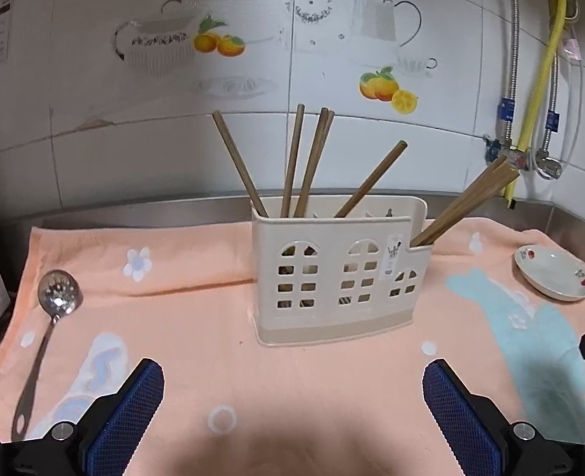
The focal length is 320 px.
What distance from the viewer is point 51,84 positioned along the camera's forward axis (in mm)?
307

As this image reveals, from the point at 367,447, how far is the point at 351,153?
37.9 centimetres

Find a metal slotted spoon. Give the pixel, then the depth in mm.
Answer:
[59, 295], 338 mm

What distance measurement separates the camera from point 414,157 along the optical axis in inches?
18.95

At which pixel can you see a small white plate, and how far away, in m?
[554, 279], 0.462 m

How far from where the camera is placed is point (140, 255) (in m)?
0.398

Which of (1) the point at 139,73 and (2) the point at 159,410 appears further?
(1) the point at 139,73

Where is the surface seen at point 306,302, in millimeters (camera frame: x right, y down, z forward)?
(14, 63, 312)

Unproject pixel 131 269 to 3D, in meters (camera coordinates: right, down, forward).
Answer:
(-0.215, 0.038, 0.393)

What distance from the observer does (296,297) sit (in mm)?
308

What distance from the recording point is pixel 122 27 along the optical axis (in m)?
0.306

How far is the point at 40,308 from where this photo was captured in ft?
1.082

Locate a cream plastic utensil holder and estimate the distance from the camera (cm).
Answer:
[337,289], 31.2 cm

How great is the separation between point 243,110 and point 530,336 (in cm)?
49.3

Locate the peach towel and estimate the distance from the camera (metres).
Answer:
(205, 456), 0.202 metres

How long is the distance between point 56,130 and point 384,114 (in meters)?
0.464

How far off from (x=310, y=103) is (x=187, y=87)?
16.4cm

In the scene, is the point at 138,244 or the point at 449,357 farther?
the point at 138,244

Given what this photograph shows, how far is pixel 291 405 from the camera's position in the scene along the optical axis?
25.7 centimetres

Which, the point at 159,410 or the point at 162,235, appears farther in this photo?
the point at 162,235

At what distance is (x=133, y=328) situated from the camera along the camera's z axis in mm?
336
